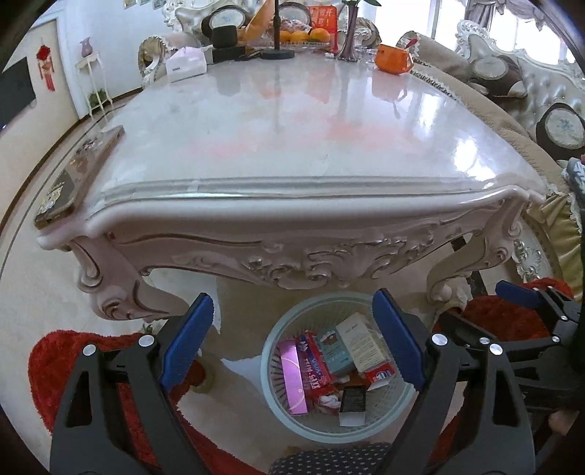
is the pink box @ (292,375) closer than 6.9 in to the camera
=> no
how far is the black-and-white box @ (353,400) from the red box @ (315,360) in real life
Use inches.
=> 3.8
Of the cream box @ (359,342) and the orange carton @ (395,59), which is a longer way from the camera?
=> orange carton
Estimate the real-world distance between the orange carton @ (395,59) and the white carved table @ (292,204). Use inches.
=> 22.6
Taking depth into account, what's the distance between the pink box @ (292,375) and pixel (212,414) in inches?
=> 12.6
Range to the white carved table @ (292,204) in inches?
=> 5.6
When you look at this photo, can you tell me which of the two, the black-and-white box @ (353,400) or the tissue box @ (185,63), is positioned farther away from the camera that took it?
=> tissue box
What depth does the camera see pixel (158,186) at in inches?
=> 5.4
